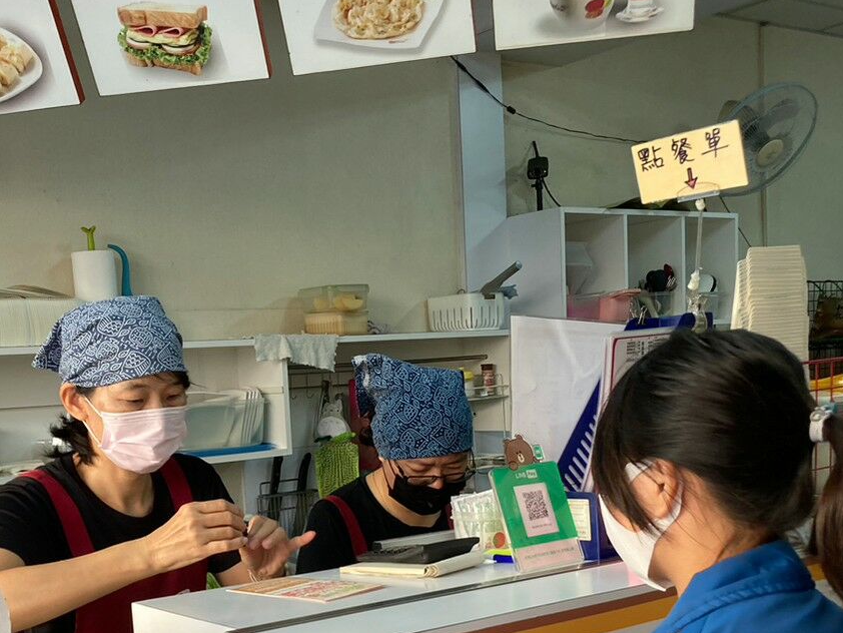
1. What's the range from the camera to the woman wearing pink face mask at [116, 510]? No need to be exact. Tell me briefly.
The woman wearing pink face mask at [116, 510] sits about 9 feet away.
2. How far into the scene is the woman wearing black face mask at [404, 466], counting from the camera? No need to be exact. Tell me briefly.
It's 10 feet away.
